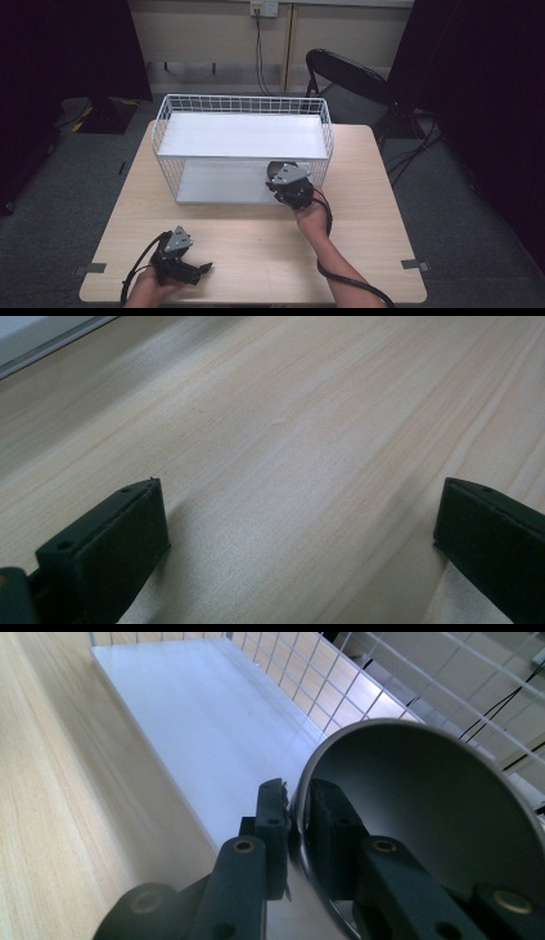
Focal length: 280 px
[request] Distance of the spot at pixel 245,854 from the lens, in centimetres?
[reply] About 6.7 cm.
[request] What distance separates the shiny round metal bowl at 436,825 from the camera, in centimetres?
[reply] About 16.1 cm.
[request] Between the spot at pixel 166,756 and the spot at pixel 303,760, which is further from where the shot was taken?
[reply] The spot at pixel 303,760.
